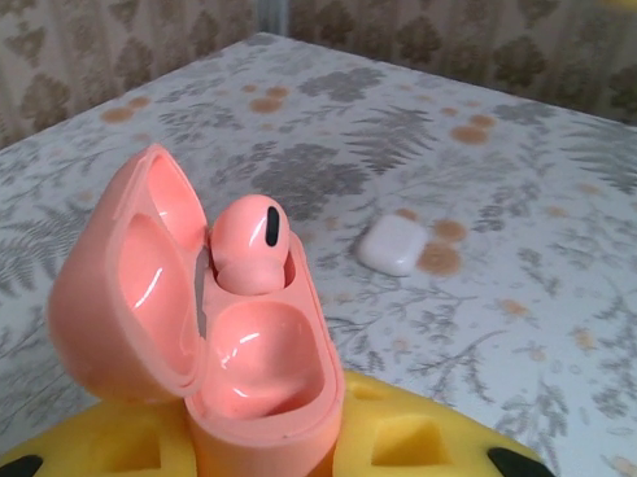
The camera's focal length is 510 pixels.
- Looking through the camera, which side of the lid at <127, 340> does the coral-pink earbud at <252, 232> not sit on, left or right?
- Left.
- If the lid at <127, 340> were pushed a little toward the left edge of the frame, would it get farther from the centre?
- Yes.
